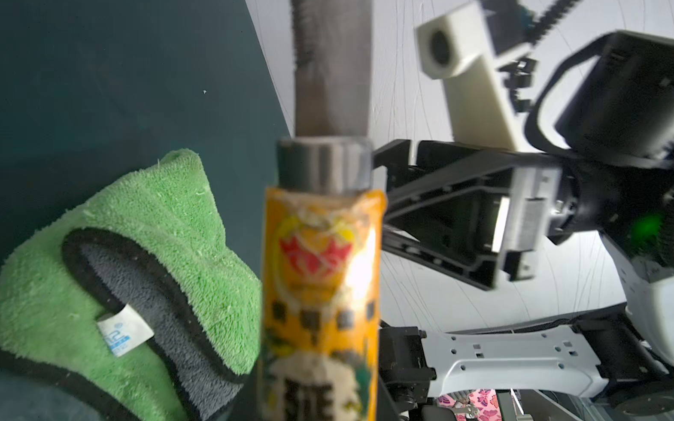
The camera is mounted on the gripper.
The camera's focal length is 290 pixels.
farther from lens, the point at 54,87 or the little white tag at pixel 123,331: the point at 54,87
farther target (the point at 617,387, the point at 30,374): the point at 617,387
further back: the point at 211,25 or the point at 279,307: the point at 211,25
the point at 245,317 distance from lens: 170 millimetres
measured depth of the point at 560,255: 657 millimetres
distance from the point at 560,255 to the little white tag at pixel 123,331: 775 millimetres
